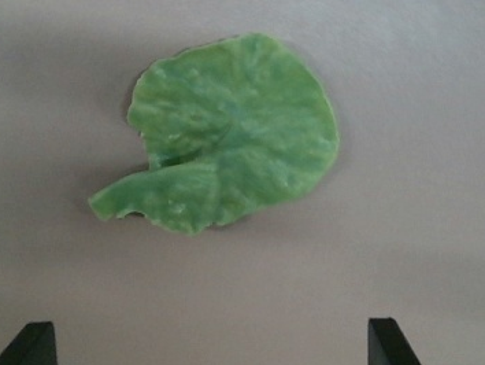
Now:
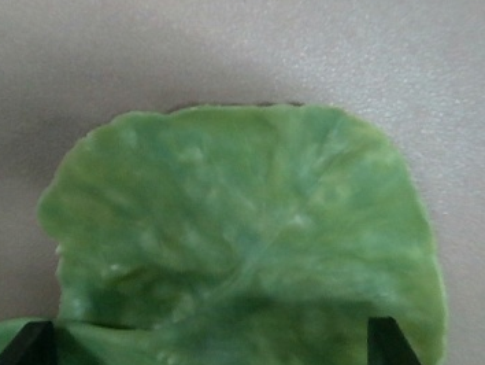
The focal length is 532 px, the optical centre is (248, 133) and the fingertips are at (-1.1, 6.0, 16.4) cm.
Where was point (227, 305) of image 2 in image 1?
[229, 141]
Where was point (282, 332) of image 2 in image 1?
[259, 148]
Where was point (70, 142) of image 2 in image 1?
[133, 81]
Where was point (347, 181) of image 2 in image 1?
[267, 68]
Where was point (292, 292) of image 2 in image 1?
[259, 128]
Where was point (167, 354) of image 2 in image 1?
[206, 171]
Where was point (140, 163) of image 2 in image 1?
[169, 84]
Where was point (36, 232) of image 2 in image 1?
[129, 128]
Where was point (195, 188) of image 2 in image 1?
[199, 89]
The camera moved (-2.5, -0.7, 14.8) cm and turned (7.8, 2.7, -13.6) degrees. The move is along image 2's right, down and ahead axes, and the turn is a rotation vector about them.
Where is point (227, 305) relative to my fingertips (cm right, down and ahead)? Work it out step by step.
Match in image 1: (229, 141)
Lens distortion: small
Corrected for the turn = (229, 141) rotated by (-7.8, -2.7, 13.6) degrees = (194, 206)
Disparity in y = 206 − 305 = -99 px
Pixels from centre = 206 − 133 = 73 px
Depth = (focal length × move down − pixels from centre × move ahead) / disparity = (532 × (-0.7) − 73 × 14.8) / (-99) = (-372.4 − 1080.4) / (-99) = -1452.8 / (-99) = 14.7 cm
Right of the camera = (x − centre x) × depth / focal length = (227 − 248) × 14.7 / 532 = -0.6 cm
Down from the camera = (y − centre y) × depth / focal length = (305 − 133) × 14.7 / 532 = 4.8 cm
Offset = (right, down, depth) − fingertips = (-0.6, 4.8, 14.7) − (-1.1, 6.0, 16.4) = (0.5, -1.2, -1.7) cm
Is that point where the fingertips would close? maybe
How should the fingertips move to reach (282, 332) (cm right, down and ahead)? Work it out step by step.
Match in image 1: (259, 148)
Lens distortion: small
Corrected for the turn = (259, 148) rotated by (-7.8, -2.7, 13.6) degrees = (222, 220)
Disparity in y = 220 − 332 = -112 px
Pixels from centre = 220 − 133 = 87 px
Depth = (focal length × move down − pixels from centre × move ahead) / disparity = (532 × (-0.7) − 87 × 14.8) / (-112) = (-372.4 − 1287.6) / (-112) = -1660 / (-112) = 14.8 cm
Right of the camera = (x − centre x) × depth / focal length = (282 − 248) × 14.8 / 532 = 0.9 cm
Down from the camera = (y − centre y) × depth / focal length = (332 − 133) × 14.8 / 532 = 5.5 cm
Offset = (right, down, depth) − fingertips = (0.9, 5.5, 14.8) − (-1.1, 6.0, 16.4) = (2.0, -0.5, -1.6) cm
Is that point where the fingertips would close? maybe
